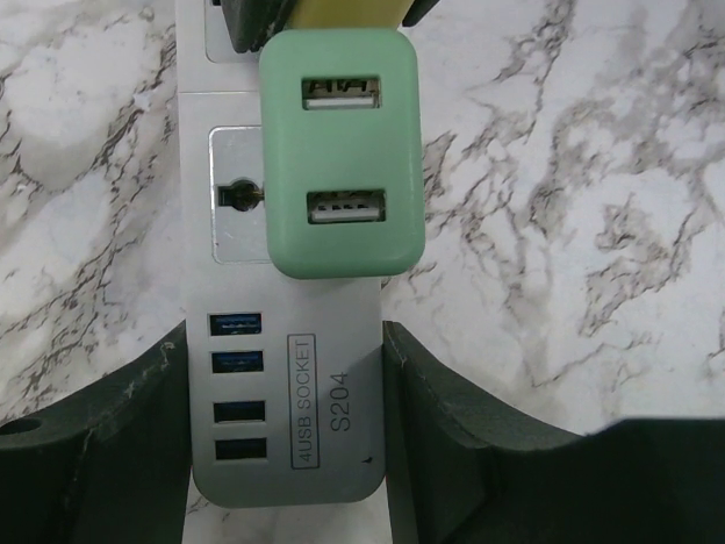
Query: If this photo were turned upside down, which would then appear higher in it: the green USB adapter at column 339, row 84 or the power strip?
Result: The power strip.
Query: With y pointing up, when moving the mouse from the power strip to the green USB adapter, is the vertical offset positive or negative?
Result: Positive.
